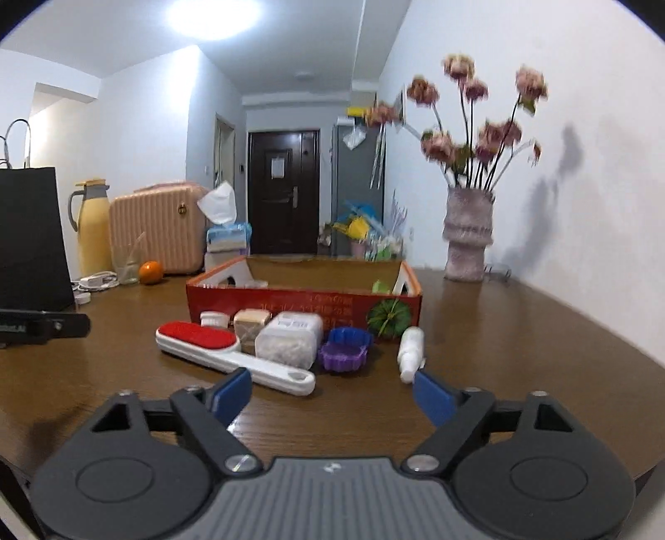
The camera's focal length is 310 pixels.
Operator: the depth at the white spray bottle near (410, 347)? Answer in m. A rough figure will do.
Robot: 0.34
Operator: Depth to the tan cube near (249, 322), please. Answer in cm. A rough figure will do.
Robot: 37
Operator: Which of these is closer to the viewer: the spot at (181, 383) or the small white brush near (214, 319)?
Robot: spot at (181, 383)
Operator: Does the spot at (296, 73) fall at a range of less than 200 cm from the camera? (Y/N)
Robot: N
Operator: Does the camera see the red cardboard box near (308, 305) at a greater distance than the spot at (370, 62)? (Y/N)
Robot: N
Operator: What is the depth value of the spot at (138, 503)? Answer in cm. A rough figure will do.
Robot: 4
